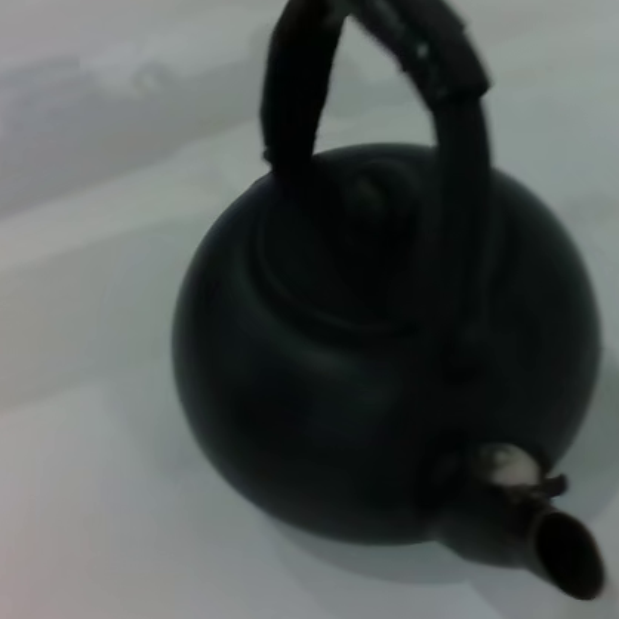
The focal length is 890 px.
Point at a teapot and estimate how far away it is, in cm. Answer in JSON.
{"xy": [387, 339], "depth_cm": 21.8}
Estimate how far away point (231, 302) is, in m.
0.235
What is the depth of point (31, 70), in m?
0.428
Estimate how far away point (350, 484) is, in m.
0.224
